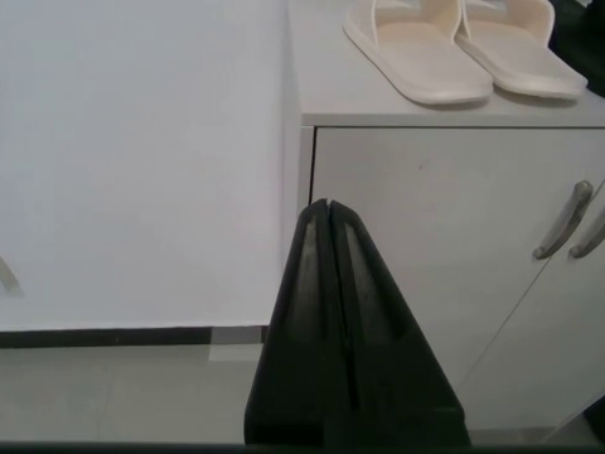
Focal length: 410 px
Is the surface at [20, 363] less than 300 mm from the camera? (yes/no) no
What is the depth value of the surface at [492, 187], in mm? 292 mm
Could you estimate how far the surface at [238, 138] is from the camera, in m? 0.524 m
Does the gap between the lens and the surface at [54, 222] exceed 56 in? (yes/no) no
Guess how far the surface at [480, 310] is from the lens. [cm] 40.4 cm
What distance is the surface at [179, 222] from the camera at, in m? 0.610 m
